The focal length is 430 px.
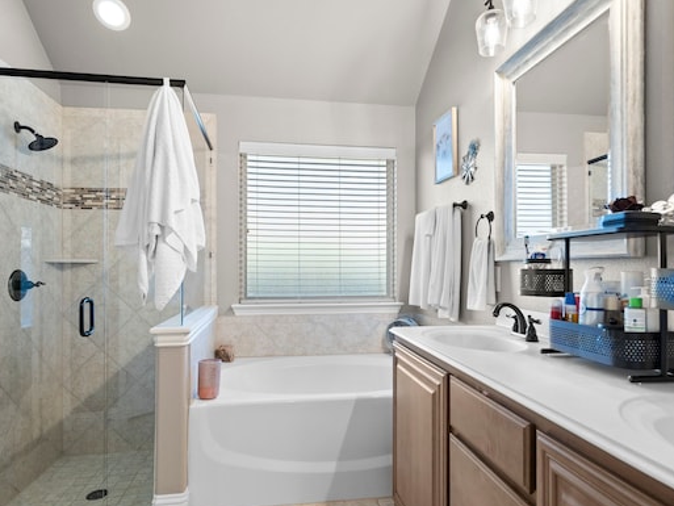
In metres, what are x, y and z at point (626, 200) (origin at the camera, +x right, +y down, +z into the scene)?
(0.74, -0.13, 1.10)

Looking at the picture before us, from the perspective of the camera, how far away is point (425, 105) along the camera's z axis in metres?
3.00

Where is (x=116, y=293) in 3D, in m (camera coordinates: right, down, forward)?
(-1.17, 0.22, 2.27)

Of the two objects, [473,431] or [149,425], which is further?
[149,425]

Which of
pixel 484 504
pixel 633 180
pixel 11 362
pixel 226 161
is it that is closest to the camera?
pixel 484 504

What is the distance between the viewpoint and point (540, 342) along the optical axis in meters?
1.57

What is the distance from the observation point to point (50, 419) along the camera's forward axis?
7.35 ft

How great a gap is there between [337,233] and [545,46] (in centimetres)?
179

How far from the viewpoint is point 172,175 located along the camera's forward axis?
1.82 m

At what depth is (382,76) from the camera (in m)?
2.98

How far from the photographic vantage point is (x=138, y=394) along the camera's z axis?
218 centimetres

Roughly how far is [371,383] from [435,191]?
53.5 inches

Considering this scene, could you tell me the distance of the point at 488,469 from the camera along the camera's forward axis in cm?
103

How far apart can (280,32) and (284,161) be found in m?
0.82

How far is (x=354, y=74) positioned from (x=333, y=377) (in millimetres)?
2083

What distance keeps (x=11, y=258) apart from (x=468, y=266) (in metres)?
2.32

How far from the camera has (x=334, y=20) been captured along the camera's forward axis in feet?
8.76

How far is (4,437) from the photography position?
6.72 feet

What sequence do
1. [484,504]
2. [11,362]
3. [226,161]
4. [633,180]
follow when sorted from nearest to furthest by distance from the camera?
[484,504] < [633,180] < [11,362] < [226,161]

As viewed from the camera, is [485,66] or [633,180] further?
[485,66]

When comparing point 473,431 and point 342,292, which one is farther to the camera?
point 342,292

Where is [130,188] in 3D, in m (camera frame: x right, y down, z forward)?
(-0.90, -0.28, 1.88)

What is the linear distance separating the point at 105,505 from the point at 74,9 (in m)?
2.69
